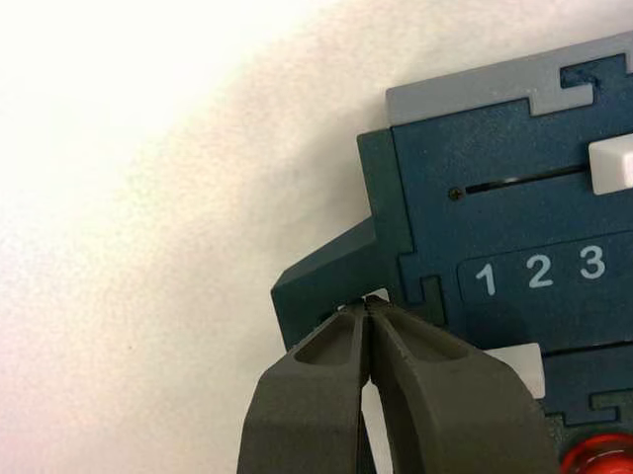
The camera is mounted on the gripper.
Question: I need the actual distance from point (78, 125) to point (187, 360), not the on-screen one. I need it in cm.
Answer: 14.2 centimetres.

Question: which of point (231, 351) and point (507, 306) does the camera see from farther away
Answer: Point (231, 351).

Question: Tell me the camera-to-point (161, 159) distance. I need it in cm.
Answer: 22.6 centimetres.

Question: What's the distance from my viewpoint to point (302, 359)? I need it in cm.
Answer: 9.2 centimetres.

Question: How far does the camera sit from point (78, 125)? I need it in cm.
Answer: 22.8 centimetres.

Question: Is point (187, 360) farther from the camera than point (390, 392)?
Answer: Yes.

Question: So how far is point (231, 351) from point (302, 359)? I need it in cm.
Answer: 16.7 centimetres.

